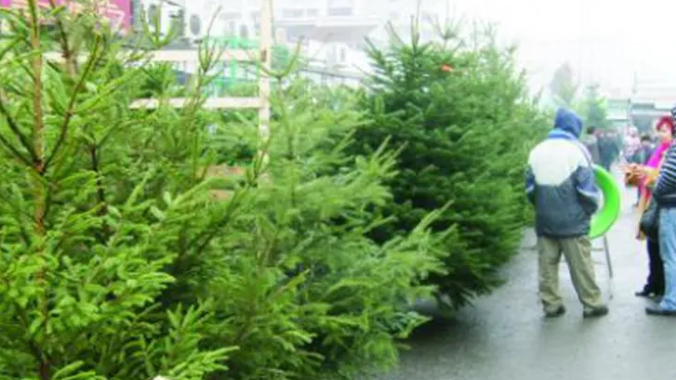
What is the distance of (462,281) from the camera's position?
7150 mm

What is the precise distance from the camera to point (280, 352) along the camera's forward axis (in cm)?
402

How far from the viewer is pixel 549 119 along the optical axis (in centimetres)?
1745

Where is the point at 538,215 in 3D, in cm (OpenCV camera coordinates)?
(190, 24, 768)

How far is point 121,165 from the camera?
3.09m

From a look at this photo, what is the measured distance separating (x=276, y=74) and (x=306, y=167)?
55 cm

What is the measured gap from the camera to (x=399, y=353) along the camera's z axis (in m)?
6.80

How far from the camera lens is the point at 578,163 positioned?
24.5ft

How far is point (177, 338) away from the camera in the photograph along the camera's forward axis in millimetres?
2757

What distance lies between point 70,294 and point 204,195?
0.71m

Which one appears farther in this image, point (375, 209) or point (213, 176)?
point (375, 209)

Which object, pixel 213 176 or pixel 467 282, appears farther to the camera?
pixel 467 282

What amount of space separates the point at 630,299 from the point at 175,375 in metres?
7.13

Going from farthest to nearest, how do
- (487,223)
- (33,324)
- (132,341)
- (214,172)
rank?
(487,223) > (214,172) > (132,341) > (33,324)

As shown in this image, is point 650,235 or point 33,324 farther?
point 650,235

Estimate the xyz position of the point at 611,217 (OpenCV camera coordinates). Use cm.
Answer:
(324, 33, 962)

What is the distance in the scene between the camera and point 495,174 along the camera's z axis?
795 centimetres

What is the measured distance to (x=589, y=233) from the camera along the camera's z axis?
810cm

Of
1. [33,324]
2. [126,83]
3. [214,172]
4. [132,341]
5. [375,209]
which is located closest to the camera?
[33,324]

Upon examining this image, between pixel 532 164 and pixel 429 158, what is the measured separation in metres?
1.35

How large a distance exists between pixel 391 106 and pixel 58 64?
4046 mm

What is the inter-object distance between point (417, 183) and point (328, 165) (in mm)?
2009

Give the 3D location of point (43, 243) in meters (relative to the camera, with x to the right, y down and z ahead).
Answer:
(-0.86, 0.16, 2.41)
